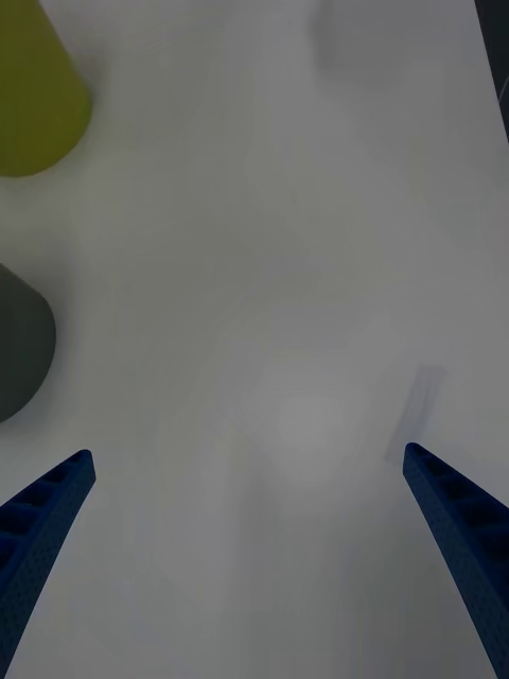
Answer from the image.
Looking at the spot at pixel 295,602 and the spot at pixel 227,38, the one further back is the spot at pixel 227,38.
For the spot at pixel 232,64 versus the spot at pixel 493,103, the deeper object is the spot at pixel 232,64.
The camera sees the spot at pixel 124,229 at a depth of 44.6 centimetres.
